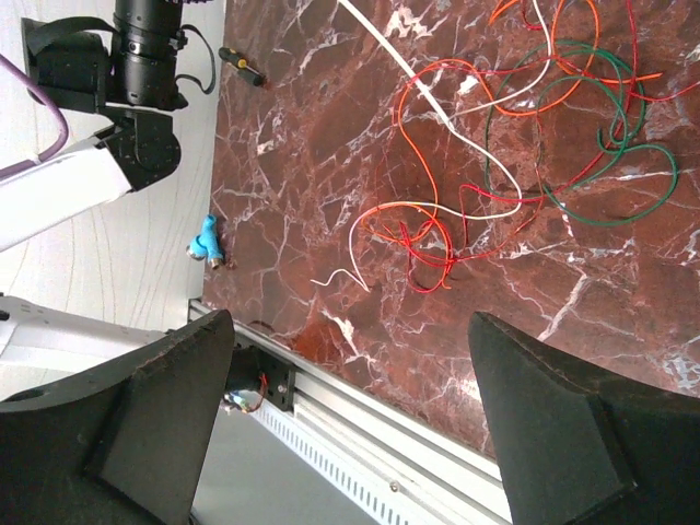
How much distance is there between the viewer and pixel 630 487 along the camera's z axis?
6.4cm

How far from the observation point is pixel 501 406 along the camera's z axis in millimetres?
116

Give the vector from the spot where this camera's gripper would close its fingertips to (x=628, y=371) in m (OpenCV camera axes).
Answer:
(0.191, 0.053, 0.137)

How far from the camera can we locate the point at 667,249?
0.271m

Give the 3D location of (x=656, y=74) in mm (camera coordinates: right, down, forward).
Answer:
(198, -124, 276)

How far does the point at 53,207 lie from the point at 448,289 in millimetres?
386

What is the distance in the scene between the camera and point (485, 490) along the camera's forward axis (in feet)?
1.192

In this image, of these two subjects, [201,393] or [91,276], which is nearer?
[201,393]

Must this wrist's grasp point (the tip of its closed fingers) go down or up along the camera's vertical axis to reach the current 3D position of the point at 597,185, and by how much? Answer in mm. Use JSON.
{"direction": "up", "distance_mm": 76}

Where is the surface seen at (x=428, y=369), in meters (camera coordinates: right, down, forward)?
(0.073, 0.100, 0.415)

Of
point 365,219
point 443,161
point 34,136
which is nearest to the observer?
point 443,161

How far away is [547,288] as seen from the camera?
330mm

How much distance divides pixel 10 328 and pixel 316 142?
1.302ft

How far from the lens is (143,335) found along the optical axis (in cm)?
53.6

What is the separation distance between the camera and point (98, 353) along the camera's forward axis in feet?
1.589

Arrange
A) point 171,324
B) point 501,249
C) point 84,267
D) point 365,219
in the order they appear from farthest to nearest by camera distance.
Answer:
point 171,324 → point 84,267 → point 365,219 → point 501,249

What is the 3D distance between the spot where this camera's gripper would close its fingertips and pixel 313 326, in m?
0.419

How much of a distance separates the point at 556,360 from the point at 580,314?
24.8cm

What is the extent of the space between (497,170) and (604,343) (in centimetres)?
16.1

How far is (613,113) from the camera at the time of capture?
11.71 inches

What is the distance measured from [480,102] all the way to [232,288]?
524 mm

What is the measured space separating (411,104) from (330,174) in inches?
5.66

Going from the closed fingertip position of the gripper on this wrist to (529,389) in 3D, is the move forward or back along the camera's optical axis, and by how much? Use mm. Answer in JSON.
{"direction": "back", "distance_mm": 52}

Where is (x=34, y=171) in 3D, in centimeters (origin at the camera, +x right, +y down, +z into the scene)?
(-29.6, -8.8, 39.4)

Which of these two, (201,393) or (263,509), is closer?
(201,393)

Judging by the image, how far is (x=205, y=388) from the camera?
120mm

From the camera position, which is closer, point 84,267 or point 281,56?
point 281,56
